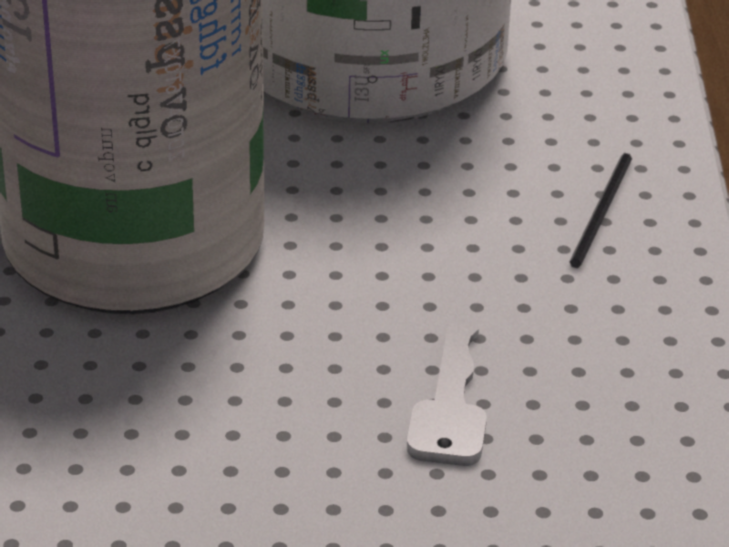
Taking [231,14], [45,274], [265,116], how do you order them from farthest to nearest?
[265,116] → [45,274] → [231,14]

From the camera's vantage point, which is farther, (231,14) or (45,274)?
(45,274)

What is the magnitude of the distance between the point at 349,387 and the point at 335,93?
0.380 ft

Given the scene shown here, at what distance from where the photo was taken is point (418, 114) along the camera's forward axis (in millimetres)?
656

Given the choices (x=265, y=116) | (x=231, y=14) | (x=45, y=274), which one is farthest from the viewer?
(x=265, y=116)

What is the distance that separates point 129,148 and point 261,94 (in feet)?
0.150

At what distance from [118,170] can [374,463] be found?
10.0cm

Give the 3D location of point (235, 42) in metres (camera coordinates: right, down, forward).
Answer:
(-0.033, -0.059, 0.549)

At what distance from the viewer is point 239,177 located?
577mm

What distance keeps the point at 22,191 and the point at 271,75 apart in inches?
4.42

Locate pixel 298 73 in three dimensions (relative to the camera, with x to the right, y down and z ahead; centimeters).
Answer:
(-2.0, -6.0, 64.9)

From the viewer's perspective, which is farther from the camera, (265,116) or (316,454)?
(265,116)

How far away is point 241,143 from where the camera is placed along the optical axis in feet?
1.875

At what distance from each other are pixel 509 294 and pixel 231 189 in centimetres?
8.5

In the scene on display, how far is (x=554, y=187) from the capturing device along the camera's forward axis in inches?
25.14

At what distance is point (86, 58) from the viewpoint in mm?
532

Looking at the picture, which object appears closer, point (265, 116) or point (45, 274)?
point (45, 274)

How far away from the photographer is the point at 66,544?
1.719 feet

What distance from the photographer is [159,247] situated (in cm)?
57.2

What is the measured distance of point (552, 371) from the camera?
57.6cm

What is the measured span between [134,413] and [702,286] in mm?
164

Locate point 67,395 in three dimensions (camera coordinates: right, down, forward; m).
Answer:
(-0.078, 0.032, 0.565)

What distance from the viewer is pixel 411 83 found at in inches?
25.49
